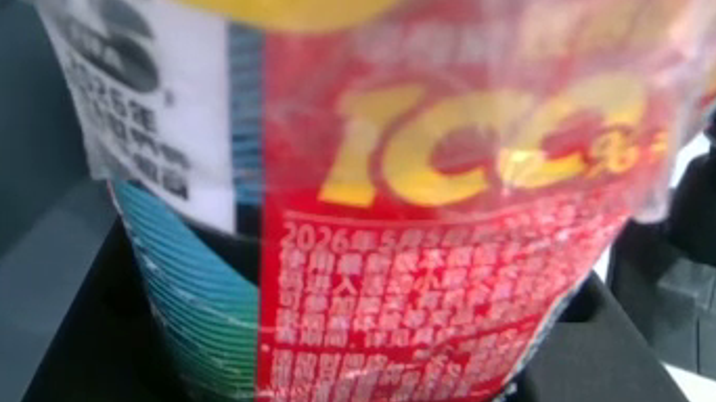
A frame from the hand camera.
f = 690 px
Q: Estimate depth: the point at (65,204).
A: 36.8 centimeters
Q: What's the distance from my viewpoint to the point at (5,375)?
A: 29.2 centimeters
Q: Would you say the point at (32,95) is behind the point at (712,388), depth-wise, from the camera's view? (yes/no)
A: No
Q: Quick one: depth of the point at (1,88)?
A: 40.8 centimeters
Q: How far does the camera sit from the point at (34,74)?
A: 42.8 centimeters
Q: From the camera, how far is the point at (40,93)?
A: 41.8 centimeters
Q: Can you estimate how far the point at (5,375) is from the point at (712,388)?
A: 43.5 centimeters
